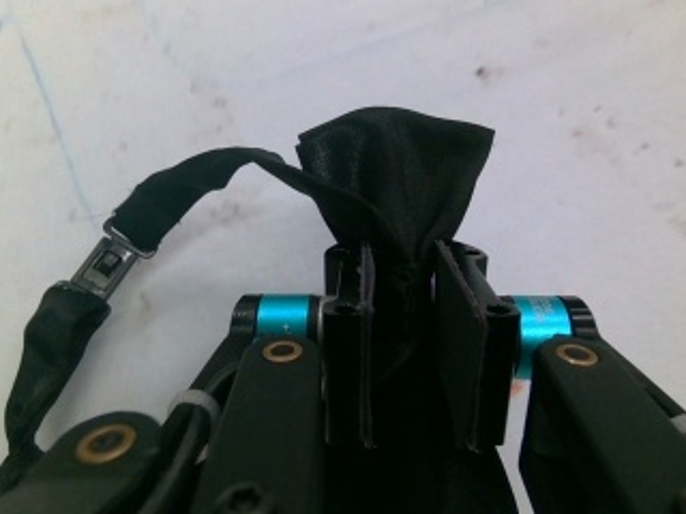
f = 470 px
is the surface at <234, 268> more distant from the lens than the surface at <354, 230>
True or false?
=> true
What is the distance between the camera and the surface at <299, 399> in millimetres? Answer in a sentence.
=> From the lens, the surface at <299, 399> is about 62 mm away.
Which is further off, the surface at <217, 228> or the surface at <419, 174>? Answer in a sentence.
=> Of the pair the surface at <217, 228> and the surface at <419, 174>, the one farther out is the surface at <217, 228>.
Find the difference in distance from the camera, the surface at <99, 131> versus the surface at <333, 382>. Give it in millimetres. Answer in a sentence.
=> In this image, the surface at <99, 131> is behind the surface at <333, 382> by roughly 105 mm.
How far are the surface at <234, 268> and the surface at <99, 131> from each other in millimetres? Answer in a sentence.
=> The real-world distance between the surface at <234, 268> and the surface at <99, 131> is approximately 85 mm.
